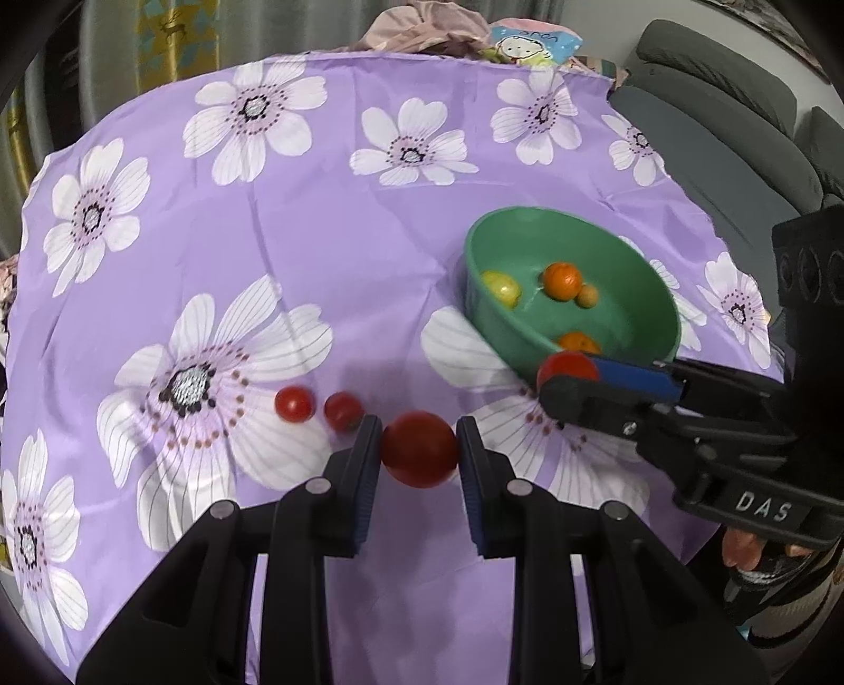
**Question:** is the red cherry tomato located at (420, 450) over 4 cm wide
**Answer:** no

**Question:** Guess how far the red cherry tomato located at (420, 450) is from the lens. In cm, please. Round it.
**Answer:** about 11 cm

